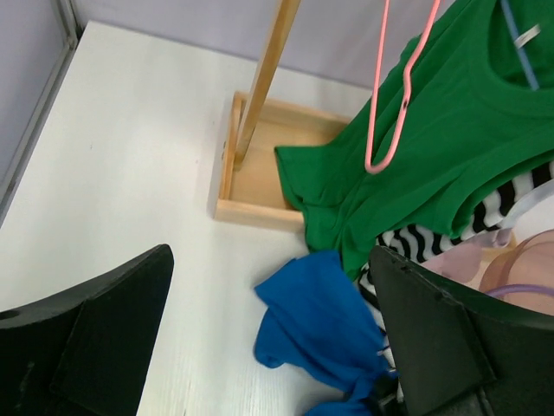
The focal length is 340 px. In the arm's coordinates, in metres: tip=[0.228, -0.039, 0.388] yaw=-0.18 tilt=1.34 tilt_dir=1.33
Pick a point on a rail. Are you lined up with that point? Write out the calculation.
Rail: pixel (267, 67)
Going straight down, the gripper lands at: (203, 340)
Error right in the image ≈ 0.021 m
Error up in the image ≈ 0.260 m
Image right, in the arm's axes = (cos(yaw), sin(yaw)) = (cos(-0.18), sin(-0.18)) = (0.984, -0.179)
Image up, in the arm's axes = (-sin(yaw), cos(yaw)) = (0.179, 0.984)
Move = error right × image right + error up × image up = 0.021 × (0.984, -0.179) + 0.260 × (0.179, 0.984) = (0.067, 0.252) m
Target = tip + move = (0.228, -0.039) + (0.067, 0.252) = (0.295, 0.213) m
Distance to move = √(0.067² + 0.252²) = 0.261 m
Lined up (within 0.02 m)? 0.261 ≥ 0.02, so no
